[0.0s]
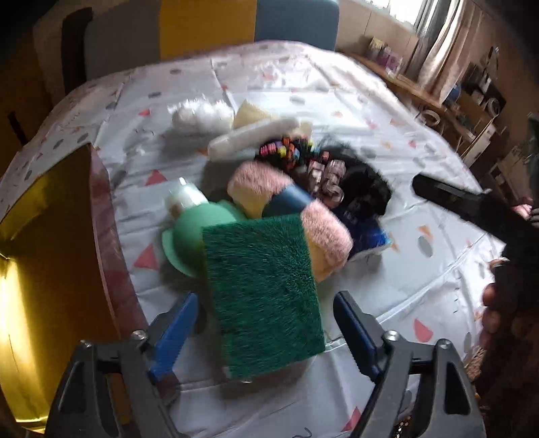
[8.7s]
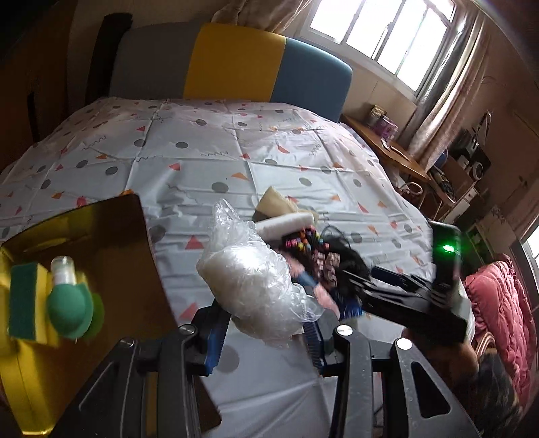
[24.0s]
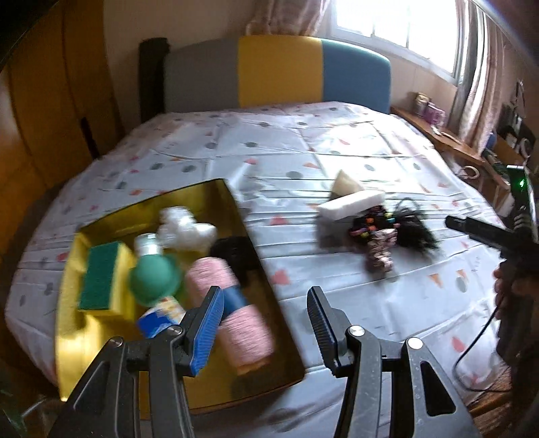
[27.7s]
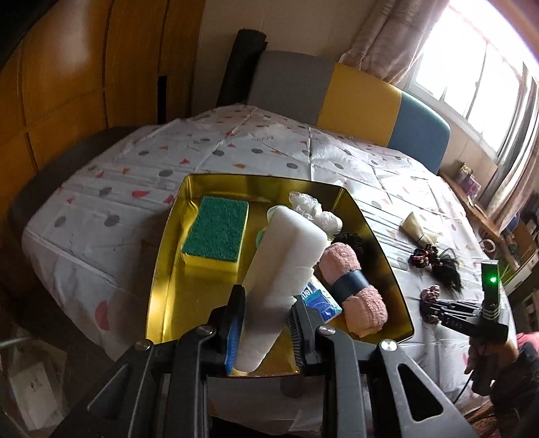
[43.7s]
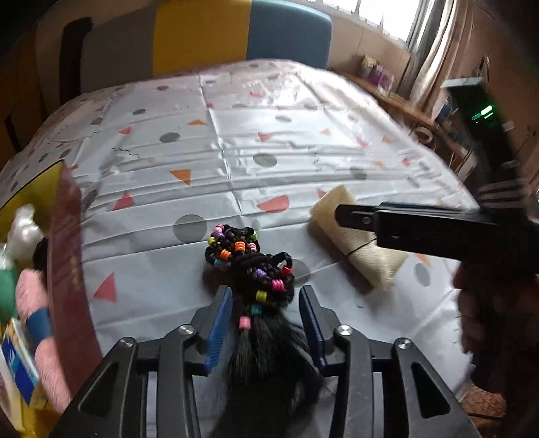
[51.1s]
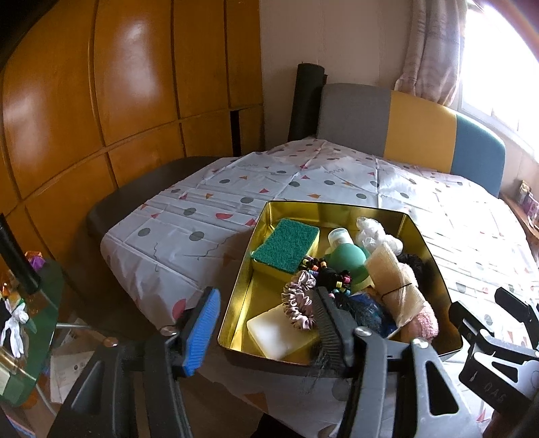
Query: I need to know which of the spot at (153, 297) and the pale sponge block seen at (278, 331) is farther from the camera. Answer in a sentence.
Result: Between the spot at (153, 297) and the pale sponge block seen at (278, 331), the greater distance from the camera belongs to the spot at (153, 297).
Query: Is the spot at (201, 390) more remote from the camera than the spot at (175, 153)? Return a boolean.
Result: False
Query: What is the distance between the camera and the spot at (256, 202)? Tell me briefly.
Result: The depth of the spot at (256, 202) is 18.3 inches.
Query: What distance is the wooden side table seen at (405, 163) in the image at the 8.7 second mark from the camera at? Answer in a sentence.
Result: From the look of it, the wooden side table seen at (405, 163) in the image at the 8.7 second mark is 35.5 inches from the camera.
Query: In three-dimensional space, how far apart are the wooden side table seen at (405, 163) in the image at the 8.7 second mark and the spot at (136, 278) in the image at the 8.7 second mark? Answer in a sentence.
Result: Measured point to point, the wooden side table seen at (405, 163) in the image at the 8.7 second mark and the spot at (136, 278) in the image at the 8.7 second mark are 49.0 inches apart.
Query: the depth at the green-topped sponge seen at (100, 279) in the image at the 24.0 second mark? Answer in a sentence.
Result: The camera's distance to the green-topped sponge seen at (100, 279) in the image at the 24.0 second mark comes out to 8.0 inches.
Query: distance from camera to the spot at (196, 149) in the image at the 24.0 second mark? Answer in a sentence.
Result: From the look of it, the spot at (196, 149) in the image at the 24.0 second mark is 18.0 inches from the camera.
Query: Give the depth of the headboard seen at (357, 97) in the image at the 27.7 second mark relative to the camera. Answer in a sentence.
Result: From where the picture was taken, the headboard seen at (357, 97) in the image at the 27.7 second mark is about 29.9 inches away.
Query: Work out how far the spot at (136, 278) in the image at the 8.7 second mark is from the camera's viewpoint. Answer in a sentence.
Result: From the lens, the spot at (136, 278) in the image at the 8.7 second mark is about 8.4 inches away.
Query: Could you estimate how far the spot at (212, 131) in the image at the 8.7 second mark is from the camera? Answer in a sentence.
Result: The distance between the lens and the spot at (212, 131) in the image at the 8.7 second mark is 18.9 inches.
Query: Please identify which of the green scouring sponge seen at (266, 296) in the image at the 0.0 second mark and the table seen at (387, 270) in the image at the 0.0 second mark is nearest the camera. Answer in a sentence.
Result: The green scouring sponge seen at (266, 296) in the image at the 0.0 second mark and the table seen at (387, 270) in the image at the 0.0 second mark differ in depth, and the closer of them is the green scouring sponge.
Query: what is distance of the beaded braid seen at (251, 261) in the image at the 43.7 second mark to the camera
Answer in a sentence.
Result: The z-distance from the camera to the beaded braid seen at (251, 261) in the image at the 43.7 second mark is 5.3 inches.
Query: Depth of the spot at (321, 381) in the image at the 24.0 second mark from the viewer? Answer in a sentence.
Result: The image puts the spot at (321, 381) in the image at the 24.0 second mark at a depth of 6.5 inches.
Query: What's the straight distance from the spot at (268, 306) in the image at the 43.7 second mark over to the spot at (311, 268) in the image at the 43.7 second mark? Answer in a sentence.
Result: The direct distance between the spot at (268, 306) in the image at the 43.7 second mark and the spot at (311, 268) in the image at the 43.7 second mark works out to 2.6 inches.
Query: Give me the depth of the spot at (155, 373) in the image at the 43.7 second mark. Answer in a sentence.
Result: The range from the camera to the spot at (155, 373) in the image at the 43.7 second mark is 4.1 inches.
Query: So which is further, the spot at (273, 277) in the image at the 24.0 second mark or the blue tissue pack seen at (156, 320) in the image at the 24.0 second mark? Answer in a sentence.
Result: Ranking the spot at (273, 277) in the image at the 24.0 second mark and the blue tissue pack seen at (156, 320) in the image at the 24.0 second mark by depth, the farther comes out as the spot at (273, 277) in the image at the 24.0 second mark.
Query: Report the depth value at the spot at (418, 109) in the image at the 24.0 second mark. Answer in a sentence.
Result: The camera's distance to the spot at (418, 109) in the image at the 24.0 second mark comes out to 35.5 inches.
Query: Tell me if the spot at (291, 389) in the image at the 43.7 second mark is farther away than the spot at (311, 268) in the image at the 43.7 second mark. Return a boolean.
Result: False
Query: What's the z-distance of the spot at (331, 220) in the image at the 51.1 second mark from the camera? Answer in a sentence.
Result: The z-distance from the camera to the spot at (331, 220) in the image at the 51.1 second mark is 14.5 inches.
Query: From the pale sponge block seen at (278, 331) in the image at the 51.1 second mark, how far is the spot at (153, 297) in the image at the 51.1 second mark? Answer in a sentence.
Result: From the pale sponge block seen at (278, 331) in the image at the 51.1 second mark to the spot at (153, 297) in the image at the 51.1 second mark it is 7.7 inches.
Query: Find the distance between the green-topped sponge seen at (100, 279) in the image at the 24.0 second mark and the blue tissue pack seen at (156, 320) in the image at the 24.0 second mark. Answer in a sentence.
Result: The blue tissue pack seen at (156, 320) in the image at the 24.0 second mark lies at a distance from the green-topped sponge seen at (100, 279) in the image at the 24.0 second mark of about 4.3 inches.
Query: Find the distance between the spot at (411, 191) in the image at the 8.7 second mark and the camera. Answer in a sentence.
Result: Measured from the camera, the spot at (411, 191) in the image at the 8.7 second mark is 40.1 inches away.
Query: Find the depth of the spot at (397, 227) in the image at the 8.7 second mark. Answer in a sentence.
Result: Seen from the camera, the spot at (397, 227) in the image at the 8.7 second mark lies at a depth of 18.6 inches.
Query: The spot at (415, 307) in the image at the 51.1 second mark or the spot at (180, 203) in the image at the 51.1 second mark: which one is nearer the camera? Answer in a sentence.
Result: Comparing the spot at (415, 307) in the image at the 51.1 second mark and the spot at (180, 203) in the image at the 51.1 second mark, the smaller distance from the camera belongs to the spot at (415, 307) in the image at the 51.1 second mark.
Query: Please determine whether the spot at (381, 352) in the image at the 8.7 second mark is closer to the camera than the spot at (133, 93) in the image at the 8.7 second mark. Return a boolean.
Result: True
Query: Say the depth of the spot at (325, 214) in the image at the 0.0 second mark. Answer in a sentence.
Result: The spot at (325, 214) in the image at the 0.0 second mark has a depth from the camera of 6.4 inches.
